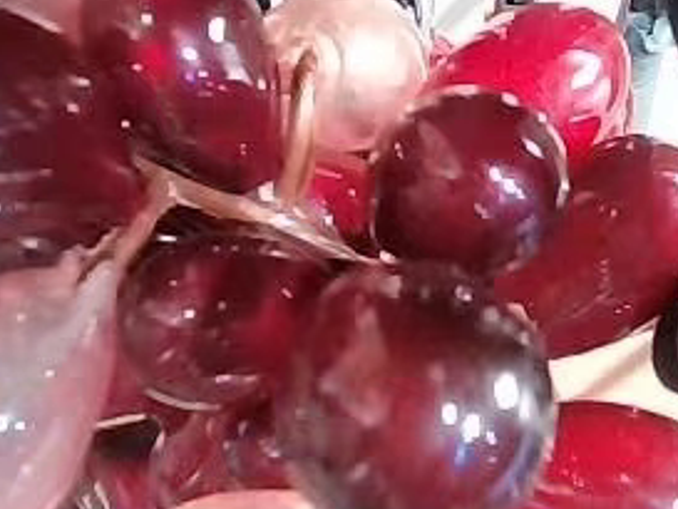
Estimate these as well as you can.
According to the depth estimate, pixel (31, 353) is 0.08m from the camera.
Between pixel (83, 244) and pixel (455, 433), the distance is 0.04m.
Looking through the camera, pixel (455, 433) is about 0.07m away.
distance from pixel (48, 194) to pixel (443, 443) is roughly 0.05m
